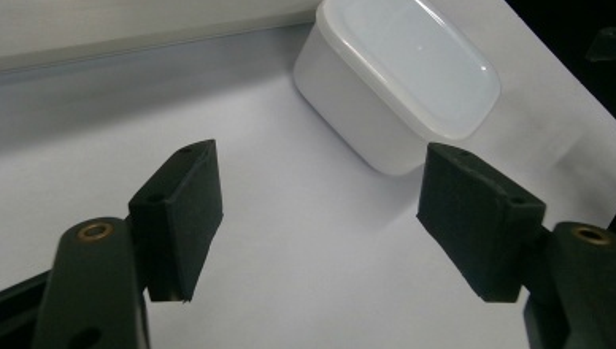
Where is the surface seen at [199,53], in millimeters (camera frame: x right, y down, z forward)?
(-74, -83, 232)

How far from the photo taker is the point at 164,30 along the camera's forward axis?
0.210 meters

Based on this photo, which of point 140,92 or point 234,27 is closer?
point 140,92

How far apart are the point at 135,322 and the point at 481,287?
7.5 cm

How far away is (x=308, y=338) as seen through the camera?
0.179 meters

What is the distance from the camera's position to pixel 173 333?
0.155 meters

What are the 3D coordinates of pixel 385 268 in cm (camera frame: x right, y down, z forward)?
(4.8, 5.9, 21.8)

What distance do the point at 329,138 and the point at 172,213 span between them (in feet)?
0.603

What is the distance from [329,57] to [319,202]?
9.1 centimetres

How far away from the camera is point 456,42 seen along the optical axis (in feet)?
0.825

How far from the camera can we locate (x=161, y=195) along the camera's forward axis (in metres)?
0.074

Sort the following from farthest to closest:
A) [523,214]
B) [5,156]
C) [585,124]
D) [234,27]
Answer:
[585,124] → [234,27] → [5,156] → [523,214]

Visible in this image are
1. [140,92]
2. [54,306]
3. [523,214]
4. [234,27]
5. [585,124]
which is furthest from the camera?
[585,124]

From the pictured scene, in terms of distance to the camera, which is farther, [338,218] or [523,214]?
[338,218]

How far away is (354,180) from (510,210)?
6.54 inches

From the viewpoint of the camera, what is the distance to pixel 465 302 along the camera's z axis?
0.769 ft

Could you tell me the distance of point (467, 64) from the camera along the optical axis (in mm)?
244

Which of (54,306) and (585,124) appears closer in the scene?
(54,306)

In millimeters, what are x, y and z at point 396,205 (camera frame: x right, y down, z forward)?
(62, 22, 246)

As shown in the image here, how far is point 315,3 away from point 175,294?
0.885 ft

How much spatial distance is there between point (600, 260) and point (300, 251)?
15.0cm

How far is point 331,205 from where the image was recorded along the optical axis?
0.222m

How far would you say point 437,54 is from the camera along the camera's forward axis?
0.234 meters
